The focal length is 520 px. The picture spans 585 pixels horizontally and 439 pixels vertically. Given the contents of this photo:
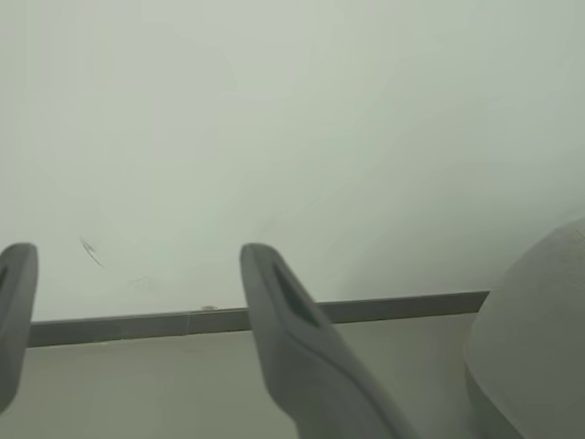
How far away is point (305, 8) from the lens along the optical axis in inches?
26.07

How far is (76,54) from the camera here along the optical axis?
57.0 centimetres

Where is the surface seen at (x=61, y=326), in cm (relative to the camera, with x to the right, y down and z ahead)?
(-36.5, 17.6, 76.8)

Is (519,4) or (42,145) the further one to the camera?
(519,4)

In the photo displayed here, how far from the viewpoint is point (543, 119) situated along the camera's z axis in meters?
0.917

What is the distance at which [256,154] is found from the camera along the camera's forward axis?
2.449 feet

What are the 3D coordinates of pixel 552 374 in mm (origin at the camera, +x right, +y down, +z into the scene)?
(276, 168, 635)

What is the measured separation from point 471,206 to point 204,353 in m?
0.516

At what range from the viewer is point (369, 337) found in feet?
3.248

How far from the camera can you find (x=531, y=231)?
105.9 centimetres

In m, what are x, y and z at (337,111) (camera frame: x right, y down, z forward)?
(0.060, -0.153, 0.762)

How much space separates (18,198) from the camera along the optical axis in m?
0.629

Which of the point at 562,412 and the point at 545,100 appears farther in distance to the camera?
the point at 545,100

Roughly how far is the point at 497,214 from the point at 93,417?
759 mm

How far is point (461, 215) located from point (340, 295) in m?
0.243

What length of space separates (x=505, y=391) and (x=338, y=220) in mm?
328

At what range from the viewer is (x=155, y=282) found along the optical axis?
2.625ft

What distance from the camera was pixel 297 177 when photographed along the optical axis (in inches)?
31.40

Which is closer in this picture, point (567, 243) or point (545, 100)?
point (567, 243)

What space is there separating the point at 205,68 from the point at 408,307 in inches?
25.00

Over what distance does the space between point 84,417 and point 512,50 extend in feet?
2.631
